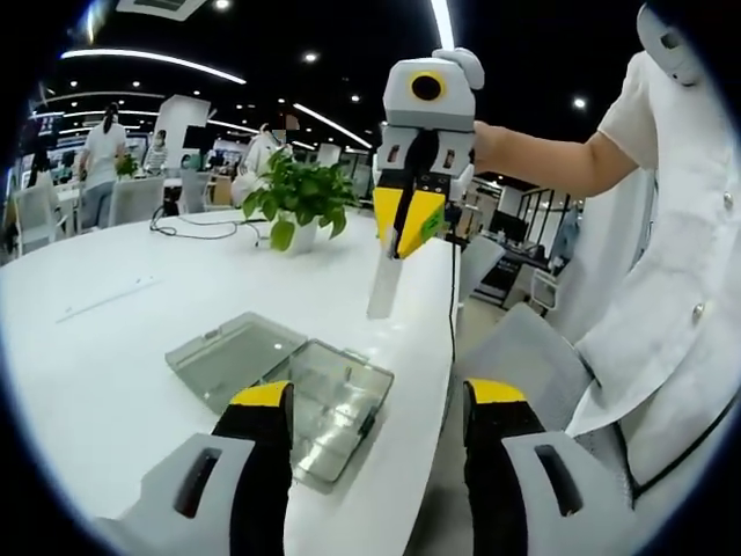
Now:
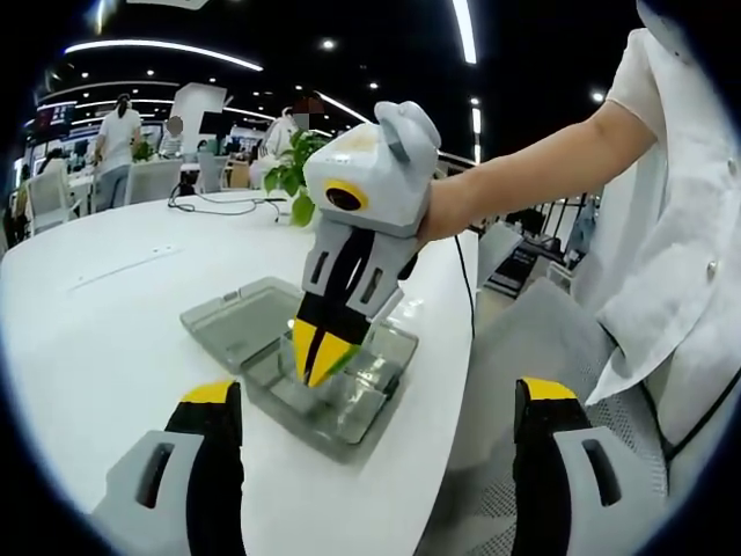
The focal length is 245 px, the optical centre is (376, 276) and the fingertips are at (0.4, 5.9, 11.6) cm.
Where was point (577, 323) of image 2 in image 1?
[556, 354]
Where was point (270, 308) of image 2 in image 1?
[249, 346]
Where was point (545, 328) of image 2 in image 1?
[523, 358]
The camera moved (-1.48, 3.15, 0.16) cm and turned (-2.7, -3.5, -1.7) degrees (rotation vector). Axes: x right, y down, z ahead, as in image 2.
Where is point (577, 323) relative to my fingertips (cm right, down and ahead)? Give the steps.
Match in image 1: (556, 354)
Lens distortion: too large to triangulate
Depth ≈ 20.9 cm
Right of the camera ≈ 23.4 cm
Down from the camera ≈ 5.5 cm
Offset = (right, down, depth) − fingertips = (23.4, 5.5, 20.9) − (0.4, 5.9, 11.6) = (23.0, -0.4, 9.3) cm
If I closed now, would that point be between the fingertips? no
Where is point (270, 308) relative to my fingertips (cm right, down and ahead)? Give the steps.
Match in image 1: (249, 346)
Lens distortion: too large to triangulate
Depth ≈ 28.8 cm
Right of the camera ≈ -13.4 cm
Down from the camera ≈ 4.0 cm
Offset = (right, down, depth) − fingertips = (-13.4, 4.0, 28.8) − (0.4, 5.9, 11.6) = (-13.8, -1.9, 17.2) cm
If I closed now, would that point be between the fingertips? no
